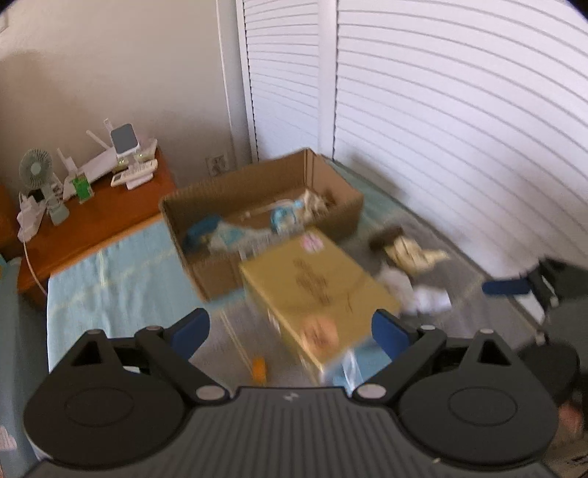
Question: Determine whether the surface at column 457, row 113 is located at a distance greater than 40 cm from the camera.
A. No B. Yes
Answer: A. No

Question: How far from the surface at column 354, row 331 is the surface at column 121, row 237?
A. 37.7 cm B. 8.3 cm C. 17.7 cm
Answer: A. 37.7 cm

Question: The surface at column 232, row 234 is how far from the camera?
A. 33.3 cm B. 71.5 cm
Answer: A. 33.3 cm

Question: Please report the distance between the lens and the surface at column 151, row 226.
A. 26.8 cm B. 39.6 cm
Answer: B. 39.6 cm

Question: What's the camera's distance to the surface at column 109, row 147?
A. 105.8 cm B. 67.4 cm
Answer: B. 67.4 cm

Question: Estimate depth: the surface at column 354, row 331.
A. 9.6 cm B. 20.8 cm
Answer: B. 20.8 cm

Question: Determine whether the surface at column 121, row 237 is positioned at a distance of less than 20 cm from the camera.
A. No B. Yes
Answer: A. No

